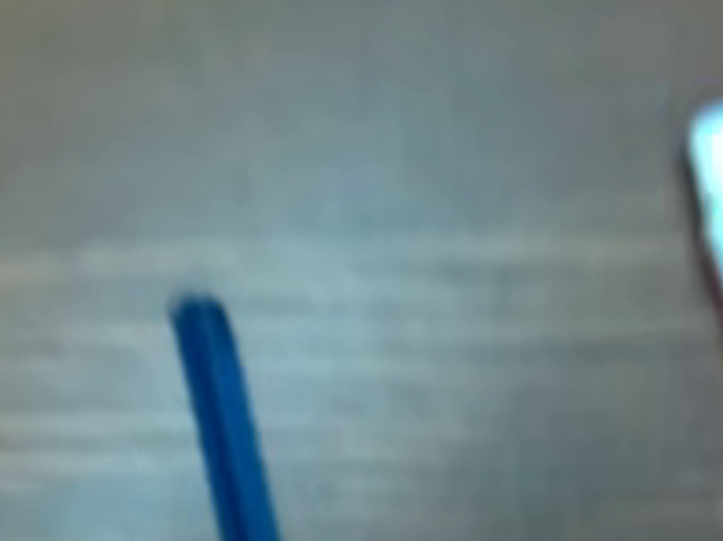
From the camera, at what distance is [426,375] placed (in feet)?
0.89

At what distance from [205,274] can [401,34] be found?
2.84 inches

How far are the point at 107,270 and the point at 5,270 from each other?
25 millimetres

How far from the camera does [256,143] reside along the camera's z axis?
0.28 metres

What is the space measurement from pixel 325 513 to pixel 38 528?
6.6 centimetres

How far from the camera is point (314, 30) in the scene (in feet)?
0.93

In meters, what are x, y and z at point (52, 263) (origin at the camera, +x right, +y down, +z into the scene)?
(-0.073, -0.002, 0.273)

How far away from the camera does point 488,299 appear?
27.4cm

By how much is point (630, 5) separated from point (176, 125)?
0.349ft

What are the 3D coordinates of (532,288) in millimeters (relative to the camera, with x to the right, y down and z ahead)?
(36, 4, 275)

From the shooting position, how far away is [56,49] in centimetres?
28.3

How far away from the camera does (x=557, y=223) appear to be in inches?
10.92

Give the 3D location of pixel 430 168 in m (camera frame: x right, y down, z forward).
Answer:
(0.014, -0.023, 0.279)

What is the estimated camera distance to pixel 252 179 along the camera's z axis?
27.8cm

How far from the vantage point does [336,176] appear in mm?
278

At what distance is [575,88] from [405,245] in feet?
0.17

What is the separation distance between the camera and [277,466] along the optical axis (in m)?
0.27

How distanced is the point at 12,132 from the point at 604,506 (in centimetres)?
16.0
